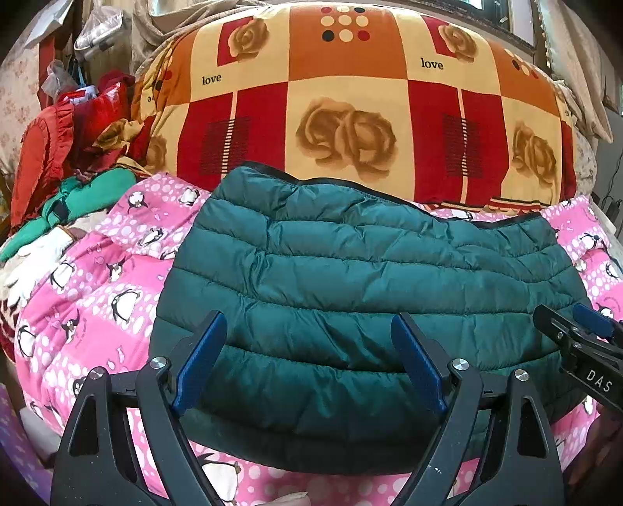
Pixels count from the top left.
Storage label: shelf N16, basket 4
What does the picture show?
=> Black gripper arms with blue pads reach toward a dark green quilted item on pink penguin-print fabric.
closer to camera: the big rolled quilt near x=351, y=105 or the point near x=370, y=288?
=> the point near x=370, y=288
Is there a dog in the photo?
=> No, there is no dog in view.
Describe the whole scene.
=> A dark green quilted item lies on pink fabric printed with penguins and dots, with black and blue gripper arms in front. Behind it is a large bundle of bedding in orange, red and cream with a rose pattern. Assorted clothes and fabrics are piled to the left.
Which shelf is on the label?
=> The label says shelf N16.
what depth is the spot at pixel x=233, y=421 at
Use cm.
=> approximately 10.8 cm
